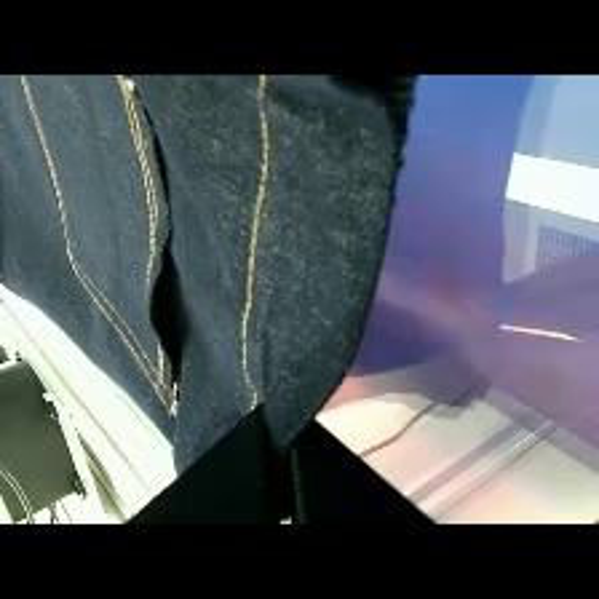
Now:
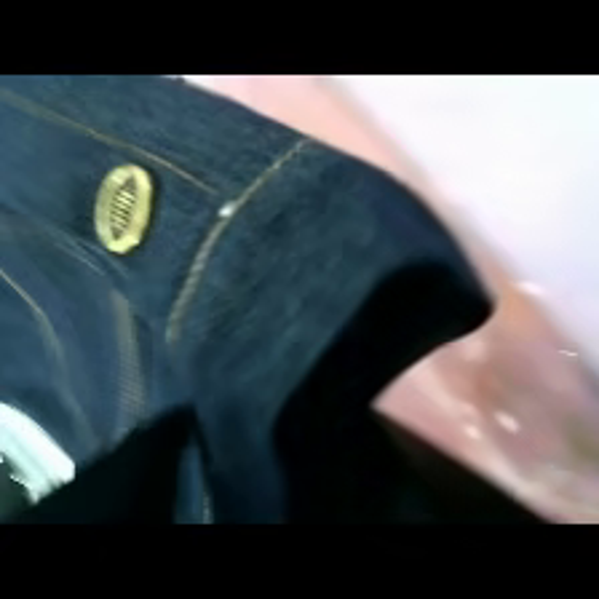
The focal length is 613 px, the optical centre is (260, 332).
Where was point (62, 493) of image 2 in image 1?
on the gripper
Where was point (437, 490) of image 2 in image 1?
on the gripper
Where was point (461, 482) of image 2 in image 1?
on the gripper
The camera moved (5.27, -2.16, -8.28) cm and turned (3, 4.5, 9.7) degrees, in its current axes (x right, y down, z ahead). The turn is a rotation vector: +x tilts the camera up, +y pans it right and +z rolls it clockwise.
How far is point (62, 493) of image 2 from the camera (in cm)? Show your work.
Match in image 1: it moves with the camera, so can't triangulate
Estimated depth: about 11.3 cm
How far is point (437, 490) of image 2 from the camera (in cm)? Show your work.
Match in image 1: it moves with the camera, so can't triangulate
Estimated depth: about 11.6 cm
